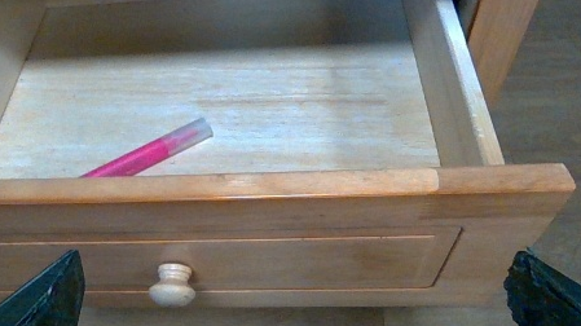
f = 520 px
(1) what is distance between the pink marker near x=149, y=152 and the drawer near x=219, y=184
A) 324 millimetres
B) 150 millimetres
Solution: B)
(2) Estimate the knob near x=172, y=283's real width, not how big it looks in the image.
Solution: 19 millimetres
(3) In this image, which is closer: the drawer near x=219, y=184 or the pink marker near x=149, y=152?
A) the pink marker
B) the drawer
Solution: B)
(4) the depth at the knob near x=172, y=283?
A) 269 millimetres
B) 173 millimetres
C) 420 millimetres
D) 111 millimetres
Solution: A)
